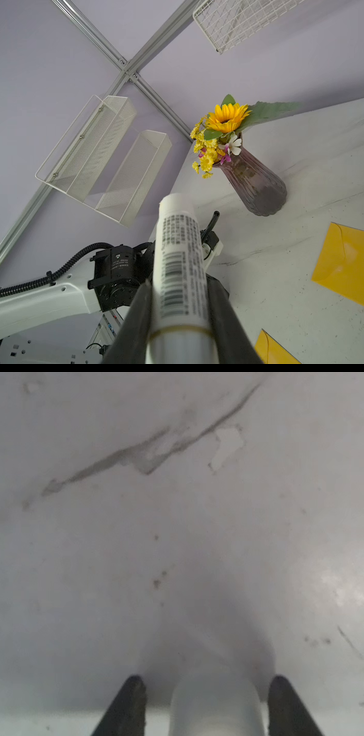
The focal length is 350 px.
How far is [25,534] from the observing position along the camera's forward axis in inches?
3.52

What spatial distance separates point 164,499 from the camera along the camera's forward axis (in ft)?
0.27

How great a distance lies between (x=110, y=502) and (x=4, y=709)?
6.7 centimetres

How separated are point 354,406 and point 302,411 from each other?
12mm

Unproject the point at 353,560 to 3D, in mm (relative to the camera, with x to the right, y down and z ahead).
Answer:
(44, 1, 86)

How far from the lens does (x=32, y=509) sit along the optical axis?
8.7cm

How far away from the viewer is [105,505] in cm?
8.5

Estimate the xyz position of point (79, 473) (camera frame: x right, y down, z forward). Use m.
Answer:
(-0.024, -0.018, 0.082)

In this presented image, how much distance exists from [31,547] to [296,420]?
7.0 cm

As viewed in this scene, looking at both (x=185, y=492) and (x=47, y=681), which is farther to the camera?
(x=47, y=681)

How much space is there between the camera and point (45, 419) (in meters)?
0.08

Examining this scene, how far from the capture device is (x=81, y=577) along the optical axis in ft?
0.30

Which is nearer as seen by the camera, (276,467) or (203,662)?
(276,467)

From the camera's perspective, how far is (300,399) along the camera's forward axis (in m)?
0.07

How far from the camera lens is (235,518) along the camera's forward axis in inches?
3.31

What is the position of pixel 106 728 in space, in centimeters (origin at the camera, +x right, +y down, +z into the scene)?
(-1.6, 3.4, 8.2)

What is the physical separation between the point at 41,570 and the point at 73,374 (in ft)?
0.15

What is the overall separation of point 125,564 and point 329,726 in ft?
0.25

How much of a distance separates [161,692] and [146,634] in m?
0.02

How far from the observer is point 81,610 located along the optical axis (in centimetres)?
9.7

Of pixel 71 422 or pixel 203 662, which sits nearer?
pixel 71 422
